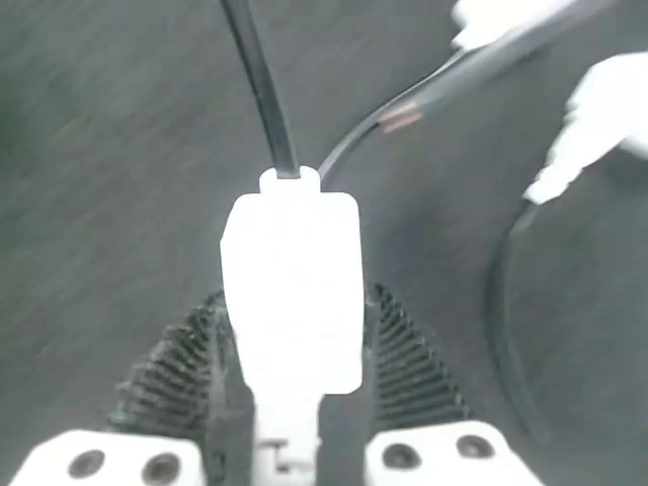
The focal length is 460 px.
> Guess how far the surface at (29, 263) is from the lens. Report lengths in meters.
about 0.179 m
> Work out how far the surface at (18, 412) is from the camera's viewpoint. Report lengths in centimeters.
about 19.1 cm
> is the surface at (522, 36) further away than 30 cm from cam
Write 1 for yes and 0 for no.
0
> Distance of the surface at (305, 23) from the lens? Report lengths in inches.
about 6.9 in
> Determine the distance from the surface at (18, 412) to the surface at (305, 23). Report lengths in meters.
about 0.196 m
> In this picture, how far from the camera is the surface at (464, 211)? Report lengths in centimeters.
about 20.0 cm
